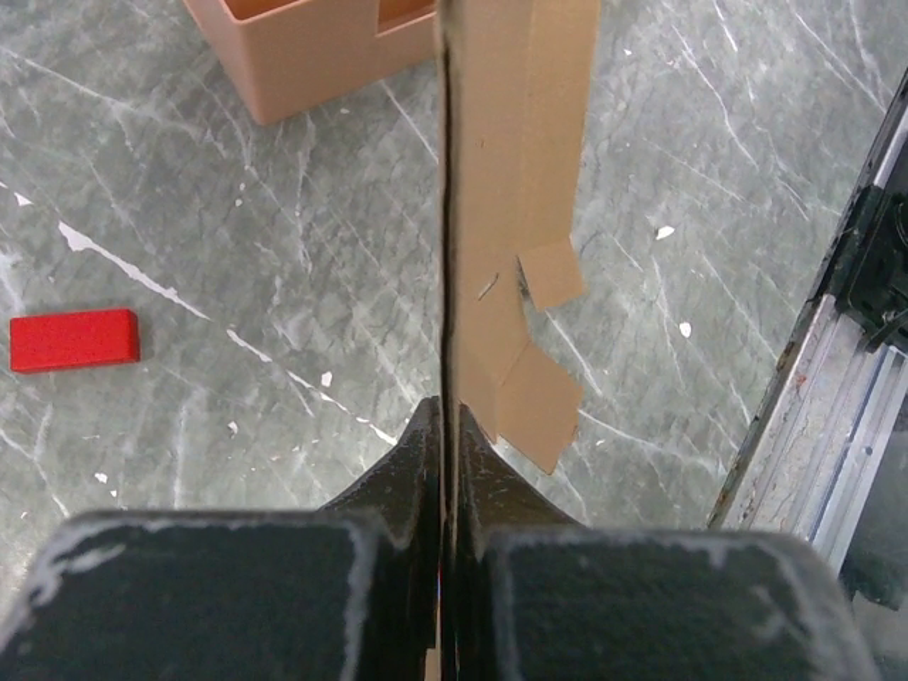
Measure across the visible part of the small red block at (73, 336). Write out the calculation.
Actual size ≈ 2.9 cm
Edge pixels: (71, 314), (76, 367)
Size in the image = √((76 − 71)² + (367 − 314)²) = 53 px
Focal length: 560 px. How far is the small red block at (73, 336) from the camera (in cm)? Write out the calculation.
Depth = focal length × actual size / size in the image = 560 × 2.9 / 53 = 30.6 cm
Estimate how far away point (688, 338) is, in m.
0.383
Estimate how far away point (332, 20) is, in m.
0.298
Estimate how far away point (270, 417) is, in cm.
31.8
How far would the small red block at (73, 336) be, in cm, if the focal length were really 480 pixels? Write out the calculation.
Depth = focal length × actual size / size in the image = 480 × 2.9 / 53 = 26.3 cm
